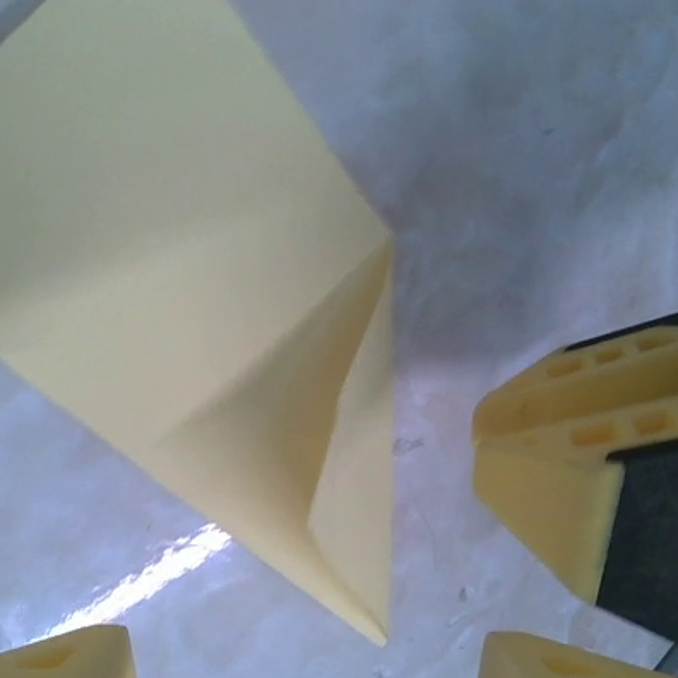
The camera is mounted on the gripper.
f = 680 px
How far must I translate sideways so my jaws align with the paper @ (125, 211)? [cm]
Compared with the fingertips, the paper @ (125, 211) sits off to the side by 4.1 cm to the left.

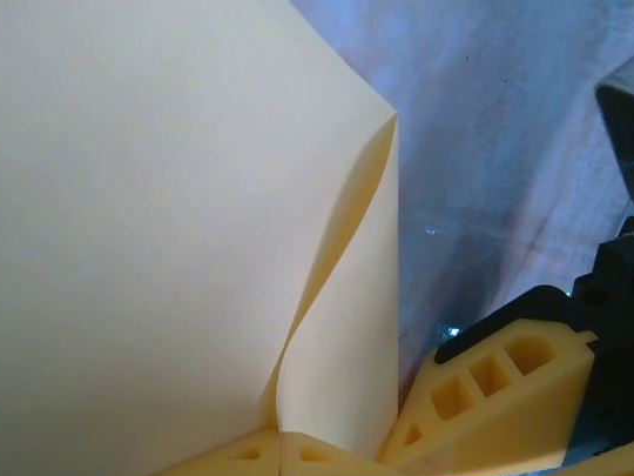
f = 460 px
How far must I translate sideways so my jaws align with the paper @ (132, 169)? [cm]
Compared with the fingertips, the paper @ (132, 169) sits off to the side by 1.8 cm to the left.

